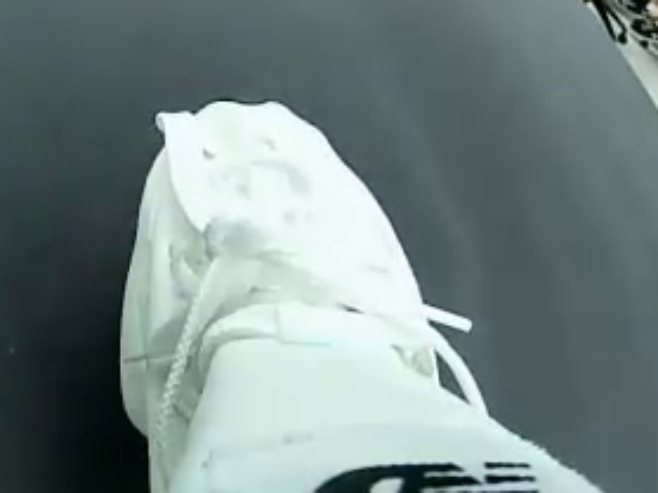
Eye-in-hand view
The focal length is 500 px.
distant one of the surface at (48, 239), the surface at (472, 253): the surface at (472, 253)
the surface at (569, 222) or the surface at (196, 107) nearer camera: the surface at (196, 107)
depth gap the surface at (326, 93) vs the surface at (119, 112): 1.7 inches
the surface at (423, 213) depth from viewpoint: 9.6 inches
